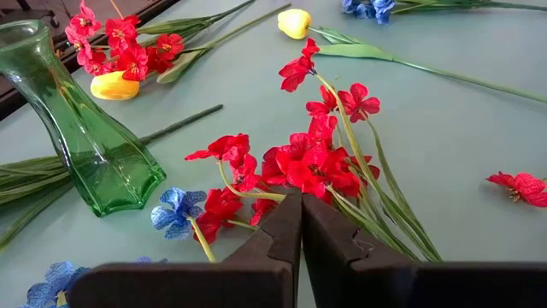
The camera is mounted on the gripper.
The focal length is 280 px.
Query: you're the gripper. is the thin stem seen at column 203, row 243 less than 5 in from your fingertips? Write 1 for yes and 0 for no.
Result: 1
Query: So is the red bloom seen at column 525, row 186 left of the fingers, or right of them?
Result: Right
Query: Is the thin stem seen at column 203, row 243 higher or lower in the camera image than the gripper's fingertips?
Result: Lower
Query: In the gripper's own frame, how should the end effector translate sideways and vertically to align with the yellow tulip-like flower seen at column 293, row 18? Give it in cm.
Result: Right 1.2 cm, up 10.2 cm
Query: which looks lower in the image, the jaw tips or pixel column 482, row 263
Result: Pixel column 482, row 263
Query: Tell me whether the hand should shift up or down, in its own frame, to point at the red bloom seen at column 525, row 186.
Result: Down
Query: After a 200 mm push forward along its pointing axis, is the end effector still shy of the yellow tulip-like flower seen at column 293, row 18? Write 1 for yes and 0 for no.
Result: 1
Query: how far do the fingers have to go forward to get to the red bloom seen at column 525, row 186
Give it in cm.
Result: 7.2 cm
